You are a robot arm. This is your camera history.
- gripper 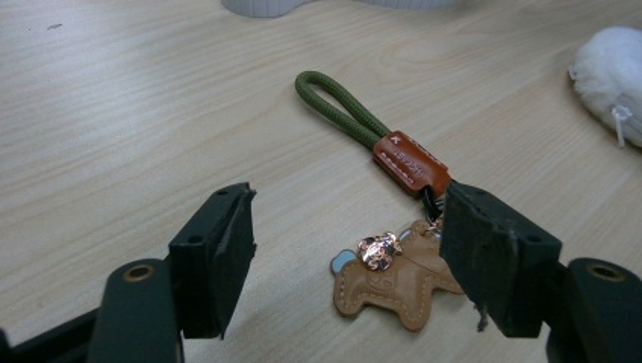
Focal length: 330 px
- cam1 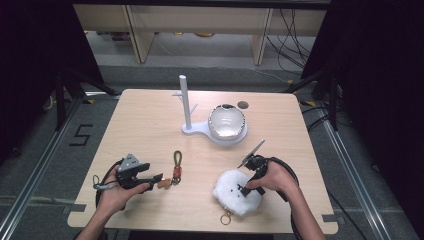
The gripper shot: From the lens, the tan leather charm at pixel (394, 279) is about 0.129 meters away.
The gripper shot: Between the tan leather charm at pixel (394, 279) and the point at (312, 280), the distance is 0.032 meters.
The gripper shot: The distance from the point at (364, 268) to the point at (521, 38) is 0.251 meters.
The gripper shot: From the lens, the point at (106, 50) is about 0.202 meters away.
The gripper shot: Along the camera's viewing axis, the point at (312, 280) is 0.131 meters out.
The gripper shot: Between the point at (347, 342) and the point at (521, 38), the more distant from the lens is the point at (521, 38).
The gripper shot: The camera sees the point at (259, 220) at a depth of 0.145 meters.
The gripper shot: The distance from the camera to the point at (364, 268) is 0.132 meters.
